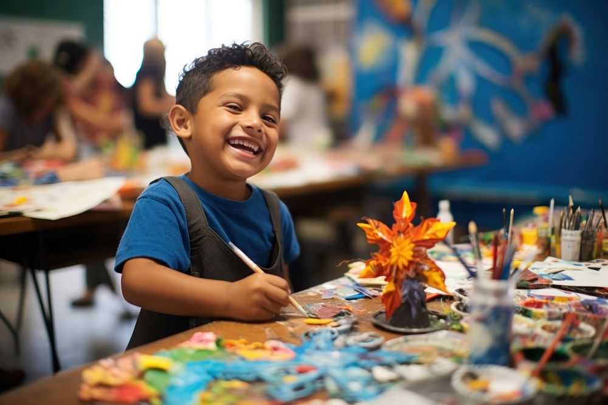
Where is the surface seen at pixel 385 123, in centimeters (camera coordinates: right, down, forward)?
(90, -87, 644)

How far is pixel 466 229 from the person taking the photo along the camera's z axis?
5379mm

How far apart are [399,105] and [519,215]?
5.59 feet

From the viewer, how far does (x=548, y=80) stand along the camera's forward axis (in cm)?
535

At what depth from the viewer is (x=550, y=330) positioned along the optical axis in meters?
1.04

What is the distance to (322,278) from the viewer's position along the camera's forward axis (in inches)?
173

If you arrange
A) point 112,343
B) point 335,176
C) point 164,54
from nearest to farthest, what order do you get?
point 112,343
point 335,176
point 164,54

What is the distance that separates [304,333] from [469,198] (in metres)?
5.06

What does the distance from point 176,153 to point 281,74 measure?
2.74 metres

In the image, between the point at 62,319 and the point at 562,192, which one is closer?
the point at 62,319

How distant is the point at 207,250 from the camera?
51.6 inches

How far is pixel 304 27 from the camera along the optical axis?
7480 mm

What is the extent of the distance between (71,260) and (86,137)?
9.02 ft

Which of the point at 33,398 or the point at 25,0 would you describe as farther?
the point at 25,0

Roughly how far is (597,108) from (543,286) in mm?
4392

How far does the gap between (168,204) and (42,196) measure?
3.87ft

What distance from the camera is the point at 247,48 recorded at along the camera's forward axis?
1.41m

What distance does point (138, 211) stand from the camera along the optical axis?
123cm

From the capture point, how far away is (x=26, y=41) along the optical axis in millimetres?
5438

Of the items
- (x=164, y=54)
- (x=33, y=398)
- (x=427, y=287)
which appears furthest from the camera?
(x=164, y=54)

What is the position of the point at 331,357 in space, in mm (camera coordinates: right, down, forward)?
(45, 250, 948)

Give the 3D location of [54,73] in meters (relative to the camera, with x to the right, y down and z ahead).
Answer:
(-1.49, -0.77, 3.51)

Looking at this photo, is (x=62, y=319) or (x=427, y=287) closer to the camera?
(x=427, y=287)
